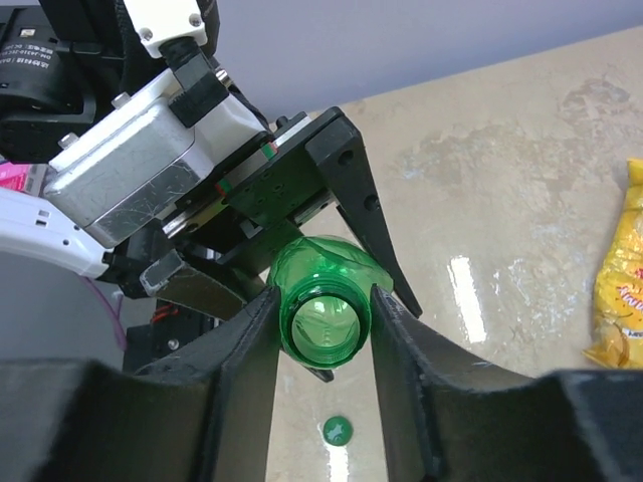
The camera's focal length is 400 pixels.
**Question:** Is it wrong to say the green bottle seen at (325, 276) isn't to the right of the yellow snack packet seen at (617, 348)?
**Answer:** no

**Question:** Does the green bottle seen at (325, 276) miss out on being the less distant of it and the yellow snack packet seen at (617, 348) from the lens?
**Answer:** no

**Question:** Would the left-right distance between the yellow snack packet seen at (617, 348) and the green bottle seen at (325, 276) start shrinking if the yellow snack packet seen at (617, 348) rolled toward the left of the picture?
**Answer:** yes

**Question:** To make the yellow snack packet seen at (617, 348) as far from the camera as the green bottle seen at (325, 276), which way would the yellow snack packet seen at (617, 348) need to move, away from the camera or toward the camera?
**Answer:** toward the camera

